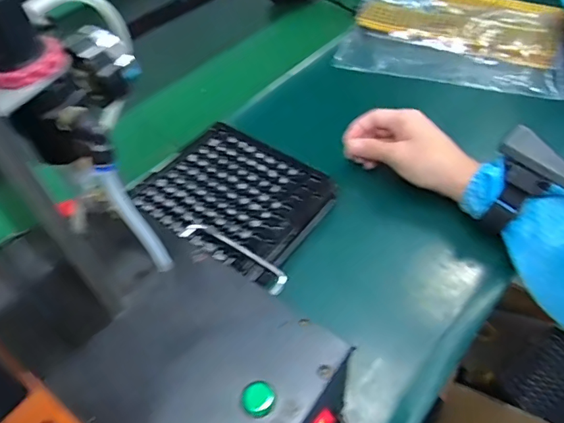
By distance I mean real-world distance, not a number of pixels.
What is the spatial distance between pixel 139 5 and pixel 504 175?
1.061 m

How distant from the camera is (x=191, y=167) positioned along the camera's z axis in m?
0.486

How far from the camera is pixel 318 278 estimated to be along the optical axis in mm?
447

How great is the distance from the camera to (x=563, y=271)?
38.6 centimetres

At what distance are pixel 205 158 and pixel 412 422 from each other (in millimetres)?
310

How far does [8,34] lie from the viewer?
0.207 metres

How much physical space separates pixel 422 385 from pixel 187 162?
0.304 meters

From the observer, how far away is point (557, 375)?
2.837 ft

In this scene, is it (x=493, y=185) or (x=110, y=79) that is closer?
(x=110, y=79)

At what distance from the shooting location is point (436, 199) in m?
0.469

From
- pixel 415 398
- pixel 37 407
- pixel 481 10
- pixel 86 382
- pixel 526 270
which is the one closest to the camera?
pixel 37 407

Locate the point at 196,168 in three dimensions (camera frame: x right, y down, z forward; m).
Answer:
(-0.088, -0.045, 0.484)

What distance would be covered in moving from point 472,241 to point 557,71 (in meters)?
0.296

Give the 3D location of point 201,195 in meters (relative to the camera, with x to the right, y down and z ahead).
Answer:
(-0.079, -0.017, 0.461)

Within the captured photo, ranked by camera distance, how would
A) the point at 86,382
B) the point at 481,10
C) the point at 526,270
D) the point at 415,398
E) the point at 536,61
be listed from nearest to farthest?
the point at 86,382 < the point at 415,398 < the point at 526,270 < the point at 536,61 < the point at 481,10

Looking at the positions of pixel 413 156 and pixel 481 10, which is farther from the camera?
pixel 481 10

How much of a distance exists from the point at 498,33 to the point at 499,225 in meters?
0.350

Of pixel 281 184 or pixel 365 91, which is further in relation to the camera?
pixel 365 91

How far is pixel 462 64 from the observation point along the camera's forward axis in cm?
62.5

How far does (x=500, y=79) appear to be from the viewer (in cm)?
59.6

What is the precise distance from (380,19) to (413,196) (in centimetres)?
32.3

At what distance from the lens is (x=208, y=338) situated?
279 mm

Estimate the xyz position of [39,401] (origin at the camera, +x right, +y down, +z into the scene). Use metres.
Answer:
(-0.124, 0.096, 0.246)
